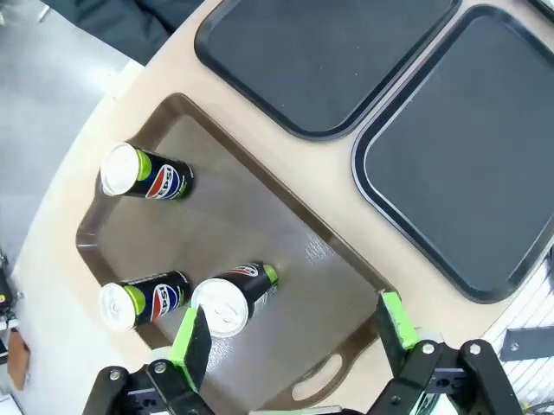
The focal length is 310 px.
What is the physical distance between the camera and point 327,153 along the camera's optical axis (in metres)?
0.349

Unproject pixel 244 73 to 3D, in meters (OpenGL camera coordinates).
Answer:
(-0.041, 0.176, -0.369)

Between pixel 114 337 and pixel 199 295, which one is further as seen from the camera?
pixel 114 337

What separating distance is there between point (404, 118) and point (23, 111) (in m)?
1.989

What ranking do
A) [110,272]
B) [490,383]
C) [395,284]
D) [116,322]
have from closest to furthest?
[490,383], [116,322], [395,284], [110,272]

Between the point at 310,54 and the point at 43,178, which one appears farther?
the point at 43,178

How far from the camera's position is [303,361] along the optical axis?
0.354 meters

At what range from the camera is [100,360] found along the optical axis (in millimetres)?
442

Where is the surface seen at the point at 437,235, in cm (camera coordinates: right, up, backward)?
(17.9, -2.6, -31.8)

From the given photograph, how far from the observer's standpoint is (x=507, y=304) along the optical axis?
11.51 inches

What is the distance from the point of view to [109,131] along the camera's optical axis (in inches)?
16.72

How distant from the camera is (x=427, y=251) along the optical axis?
32.0cm

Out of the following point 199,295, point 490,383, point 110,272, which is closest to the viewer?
point 490,383

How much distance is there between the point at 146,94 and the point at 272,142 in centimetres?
20.8

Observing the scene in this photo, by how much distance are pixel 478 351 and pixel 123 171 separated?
0.302m

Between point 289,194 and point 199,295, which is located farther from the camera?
point 289,194

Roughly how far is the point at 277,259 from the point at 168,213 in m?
0.156

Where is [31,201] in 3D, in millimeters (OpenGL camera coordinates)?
(-1317, 53, -1320)

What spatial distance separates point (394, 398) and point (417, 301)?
0.959ft

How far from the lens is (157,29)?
1.478 feet

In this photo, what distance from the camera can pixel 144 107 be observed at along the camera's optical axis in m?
0.408

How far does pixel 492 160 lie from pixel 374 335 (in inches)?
9.57

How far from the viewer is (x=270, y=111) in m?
0.362
